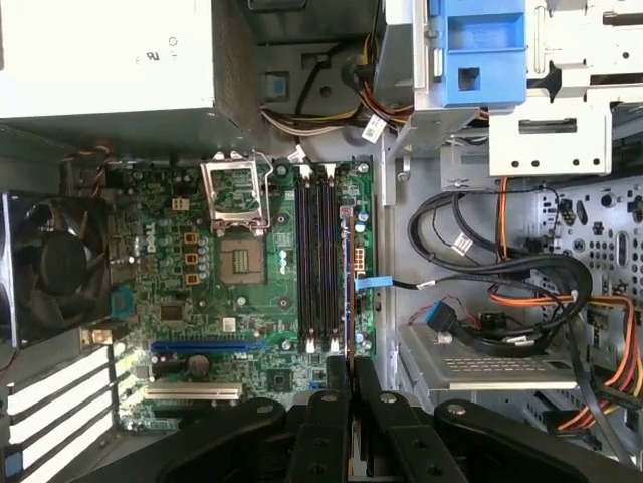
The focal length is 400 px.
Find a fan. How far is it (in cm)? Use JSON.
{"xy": [58, 261], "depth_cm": 26.2}
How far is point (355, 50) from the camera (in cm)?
35.3
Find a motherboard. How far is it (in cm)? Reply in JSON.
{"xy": [233, 307], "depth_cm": 36.2}
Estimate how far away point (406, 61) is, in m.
0.251
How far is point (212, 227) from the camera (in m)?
0.354
